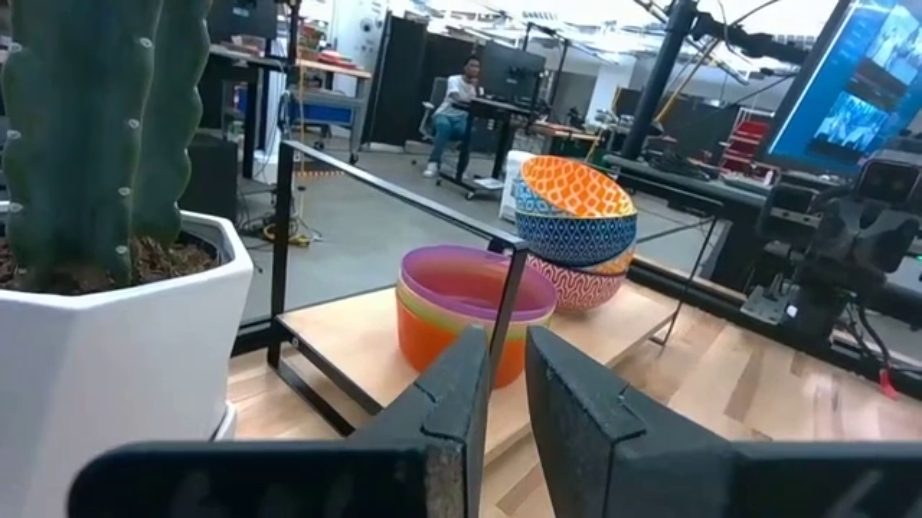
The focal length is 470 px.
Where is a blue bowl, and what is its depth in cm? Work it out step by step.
Location: (578, 243)
Opposite edges: (524, 239), (632, 241)
Apparent size = sqrt((632 - 524)^2 + (241 - 239)^2) = 108 px
True size ≈ 10.0 cm
Distance from the camera = focal length * true size / apparent size = 470 * 10.0 / 108 = 43.5 cm
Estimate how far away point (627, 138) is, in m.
1.20
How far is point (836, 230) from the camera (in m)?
0.46
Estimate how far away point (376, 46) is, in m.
4.97
